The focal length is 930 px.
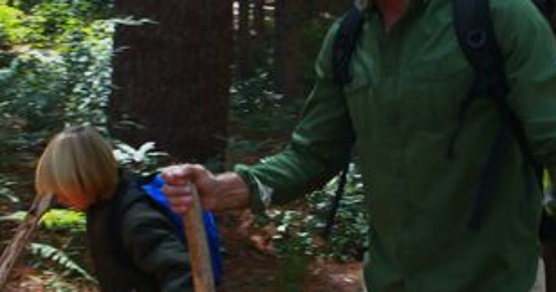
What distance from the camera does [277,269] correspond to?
22.6 ft

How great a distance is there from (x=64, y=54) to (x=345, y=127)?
5.14m

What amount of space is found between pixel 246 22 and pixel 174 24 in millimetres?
9962

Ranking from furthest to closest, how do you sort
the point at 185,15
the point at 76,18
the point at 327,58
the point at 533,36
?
1. the point at 76,18
2. the point at 185,15
3. the point at 327,58
4. the point at 533,36

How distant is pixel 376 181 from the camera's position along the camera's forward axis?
284 cm

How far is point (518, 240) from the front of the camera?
2.69m

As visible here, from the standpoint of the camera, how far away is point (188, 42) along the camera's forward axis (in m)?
7.33

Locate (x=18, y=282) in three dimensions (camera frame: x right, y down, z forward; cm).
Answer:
(-171, 90, 622)

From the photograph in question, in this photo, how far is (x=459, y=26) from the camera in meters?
2.58

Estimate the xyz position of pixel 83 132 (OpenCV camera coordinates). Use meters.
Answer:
(-0.84, -0.06, 4.04)

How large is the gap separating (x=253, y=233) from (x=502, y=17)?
4892mm

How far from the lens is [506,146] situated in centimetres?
263

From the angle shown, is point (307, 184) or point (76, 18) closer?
point (307, 184)

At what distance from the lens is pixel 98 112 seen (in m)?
7.22

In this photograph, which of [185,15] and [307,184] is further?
[185,15]

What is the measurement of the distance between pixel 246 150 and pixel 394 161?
14.8 feet

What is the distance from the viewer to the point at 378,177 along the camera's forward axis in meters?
2.83

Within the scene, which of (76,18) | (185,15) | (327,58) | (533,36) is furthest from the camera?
(76,18)

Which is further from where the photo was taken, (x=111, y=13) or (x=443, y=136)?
(x=111, y=13)

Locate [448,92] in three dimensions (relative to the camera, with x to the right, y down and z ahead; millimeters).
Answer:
(485, -151, 2616)

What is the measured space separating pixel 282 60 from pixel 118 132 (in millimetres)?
7789

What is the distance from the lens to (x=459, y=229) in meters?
2.69

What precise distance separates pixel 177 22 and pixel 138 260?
12.1 feet
